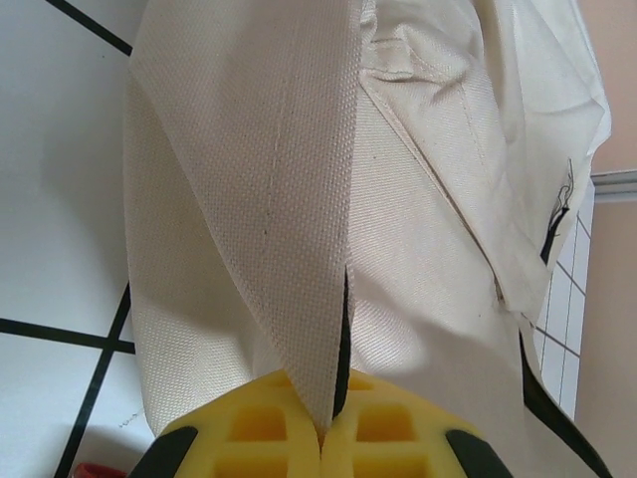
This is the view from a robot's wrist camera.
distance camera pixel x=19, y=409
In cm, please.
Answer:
11.9
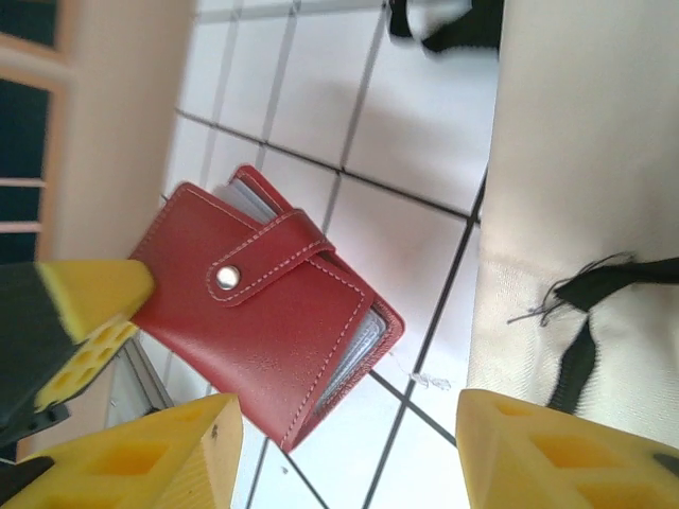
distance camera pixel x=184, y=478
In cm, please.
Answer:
6.3
